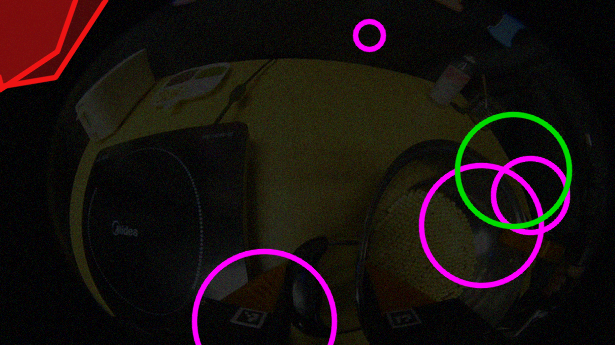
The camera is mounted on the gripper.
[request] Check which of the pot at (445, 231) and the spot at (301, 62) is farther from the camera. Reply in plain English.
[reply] The spot at (301, 62) is the more distant one.
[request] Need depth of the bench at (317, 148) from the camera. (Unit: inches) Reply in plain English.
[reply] The camera is 9.2 in from the bench at (317, 148).
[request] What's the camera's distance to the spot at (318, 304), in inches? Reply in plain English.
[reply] Around 3.3 in.
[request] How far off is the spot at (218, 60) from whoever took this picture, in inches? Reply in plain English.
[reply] I'd say 13.5 in.
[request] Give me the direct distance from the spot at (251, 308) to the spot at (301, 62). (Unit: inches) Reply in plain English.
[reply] It comes to 18.3 in.
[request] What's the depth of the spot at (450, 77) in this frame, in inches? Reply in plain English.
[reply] Estimated at 10.2 in.
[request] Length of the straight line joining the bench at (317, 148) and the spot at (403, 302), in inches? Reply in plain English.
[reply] Approximately 8.1 in.
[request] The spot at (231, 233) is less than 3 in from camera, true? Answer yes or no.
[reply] no
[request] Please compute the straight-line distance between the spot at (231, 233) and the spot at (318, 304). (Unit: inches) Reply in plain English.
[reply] Around 3.4 in, point to point.
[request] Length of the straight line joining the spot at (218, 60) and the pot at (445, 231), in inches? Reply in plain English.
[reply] Looks like 22.6 in.
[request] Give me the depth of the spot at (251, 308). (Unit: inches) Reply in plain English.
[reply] The camera is 2.7 in from the spot at (251, 308).
